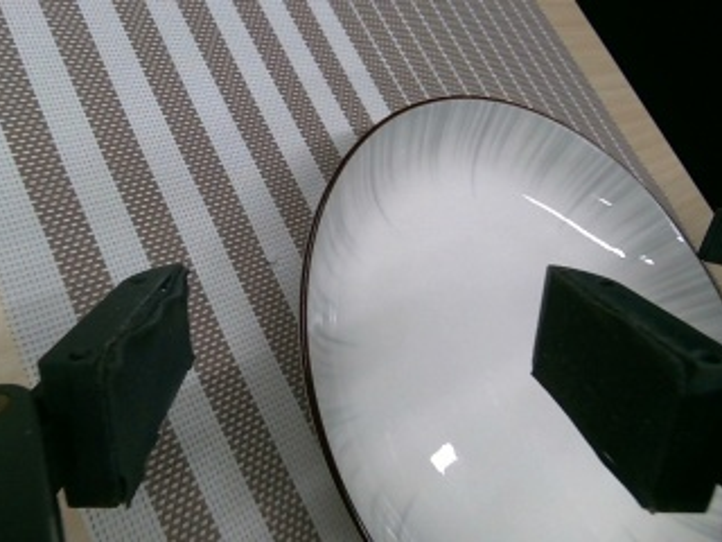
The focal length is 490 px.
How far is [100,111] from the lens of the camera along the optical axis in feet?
0.474

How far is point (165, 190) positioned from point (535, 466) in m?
0.154

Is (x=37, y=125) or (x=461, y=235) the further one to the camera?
(x=461, y=235)

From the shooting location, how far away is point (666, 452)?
7.1 cm

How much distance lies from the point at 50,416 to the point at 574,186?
0.203 metres

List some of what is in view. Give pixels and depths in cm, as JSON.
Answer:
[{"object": "plate", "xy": [472, 281], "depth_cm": 19.2}]

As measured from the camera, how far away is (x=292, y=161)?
0.563 feet

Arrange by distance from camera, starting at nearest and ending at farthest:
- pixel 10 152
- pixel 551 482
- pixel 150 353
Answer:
1. pixel 150 353
2. pixel 10 152
3. pixel 551 482

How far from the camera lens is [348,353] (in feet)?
0.492

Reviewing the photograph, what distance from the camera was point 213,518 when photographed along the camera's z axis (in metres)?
0.121

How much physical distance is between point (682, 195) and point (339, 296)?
0.788 feet

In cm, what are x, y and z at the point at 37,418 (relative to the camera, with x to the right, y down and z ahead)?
(-4.2, 1.9, 6.0)

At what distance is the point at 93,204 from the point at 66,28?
0.063 meters

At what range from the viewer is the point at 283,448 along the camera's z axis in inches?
5.34

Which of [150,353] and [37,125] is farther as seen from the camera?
[37,125]

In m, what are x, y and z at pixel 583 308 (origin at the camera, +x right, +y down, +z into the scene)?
(0.039, 0.007, 0.089)

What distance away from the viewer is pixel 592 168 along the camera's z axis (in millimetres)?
206

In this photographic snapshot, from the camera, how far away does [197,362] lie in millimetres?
133
